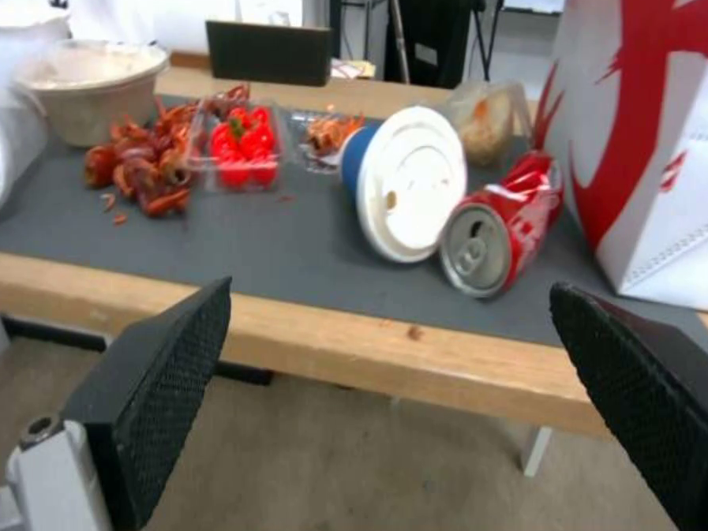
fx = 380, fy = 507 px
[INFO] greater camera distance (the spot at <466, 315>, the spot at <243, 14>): the spot at <243, 14>
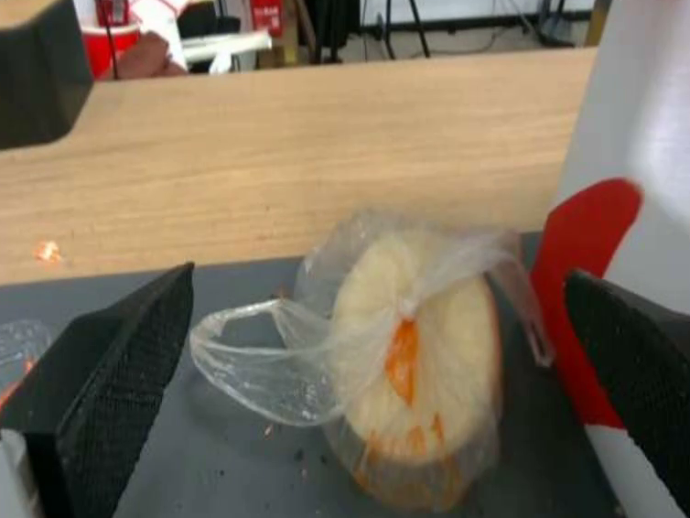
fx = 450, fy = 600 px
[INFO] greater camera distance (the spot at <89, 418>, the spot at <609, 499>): the spot at <609, 499>
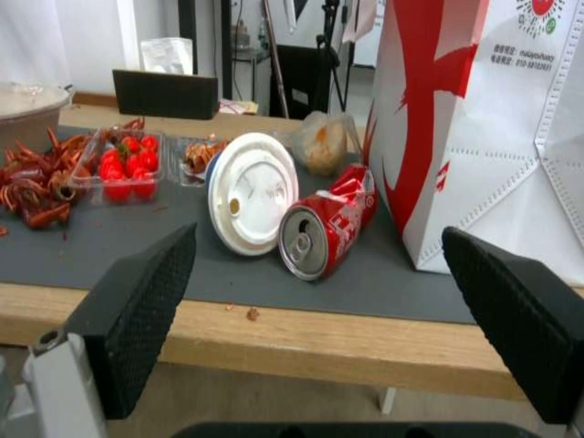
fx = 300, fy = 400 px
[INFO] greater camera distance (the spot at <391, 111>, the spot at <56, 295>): the spot at <391, 111>
